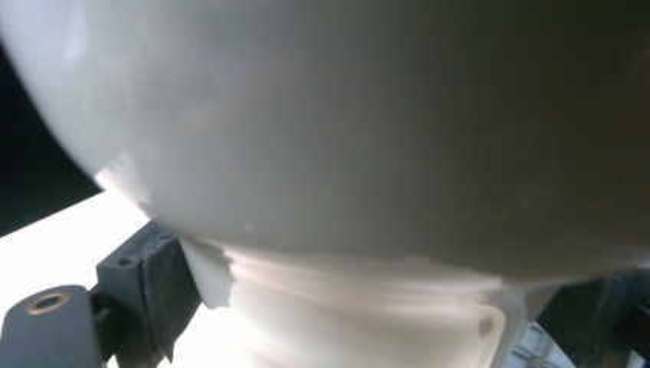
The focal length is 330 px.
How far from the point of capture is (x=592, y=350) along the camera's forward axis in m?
0.068

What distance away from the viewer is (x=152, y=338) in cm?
6.8

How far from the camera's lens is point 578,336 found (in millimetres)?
70

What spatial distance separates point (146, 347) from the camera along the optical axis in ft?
0.221
